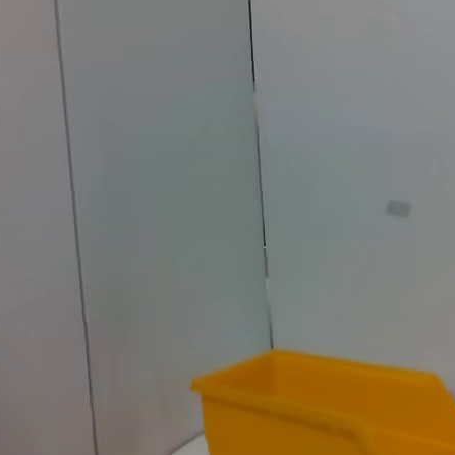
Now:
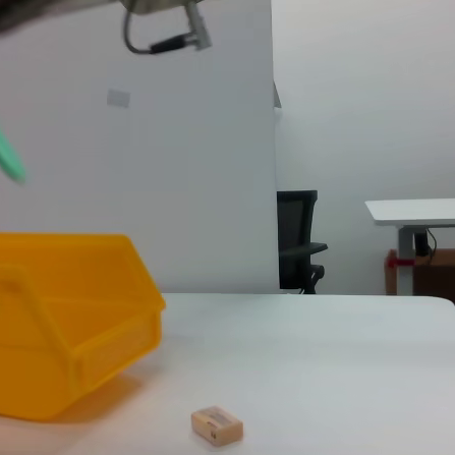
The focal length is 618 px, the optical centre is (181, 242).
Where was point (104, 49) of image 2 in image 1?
[385, 163]
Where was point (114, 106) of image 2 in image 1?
[393, 215]
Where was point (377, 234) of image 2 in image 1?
out of view
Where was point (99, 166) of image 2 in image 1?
[376, 271]
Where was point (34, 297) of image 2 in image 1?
[369, 447]
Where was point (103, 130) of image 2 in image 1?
[381, 238]
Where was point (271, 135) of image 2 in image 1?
out of view
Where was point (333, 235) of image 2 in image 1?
out of view
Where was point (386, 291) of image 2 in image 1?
out of view
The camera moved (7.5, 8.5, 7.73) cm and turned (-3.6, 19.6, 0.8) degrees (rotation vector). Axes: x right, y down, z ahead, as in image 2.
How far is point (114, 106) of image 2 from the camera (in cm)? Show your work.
Match in image 1: (393, 215)
Lens distortion: small
With the camera's turn undone = (393, 215) rotated by (3.6, -19.6, -0.8) degrees = (174, 177)
Shift in y = 177 - 106 = 71 px
Pixels from centre = 177 - 242 = -65 px
Depth = (focal length · move down - pixels from centre · move ahead) / shift = (618 · 8.5 - (-65) · 7.73) / 71 = (5253 - (-502.45)) / 71 = 5755.45 / 71 = 81.1 cm
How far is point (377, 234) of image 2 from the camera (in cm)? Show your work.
Match in image 1: out of view, so can't triangulate
Estimated depth ≈ 280.6 cm
